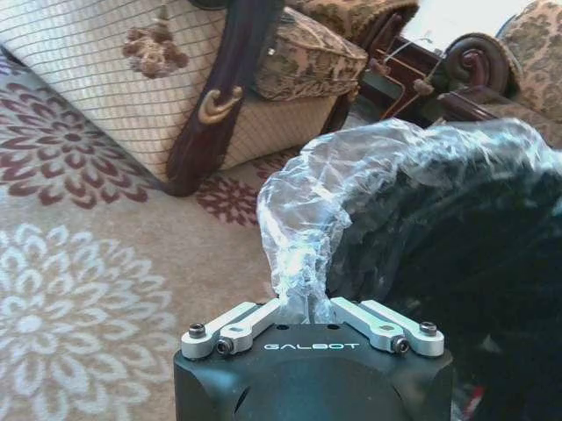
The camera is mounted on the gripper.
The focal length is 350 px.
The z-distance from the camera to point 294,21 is 888 millimeters.
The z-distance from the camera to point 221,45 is 686 millimeters.
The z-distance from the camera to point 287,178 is 184 millimeters.
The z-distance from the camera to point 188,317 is 639 millimeters.
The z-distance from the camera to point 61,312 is 559 millimeters.
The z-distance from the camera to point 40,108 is 950 millimeters.
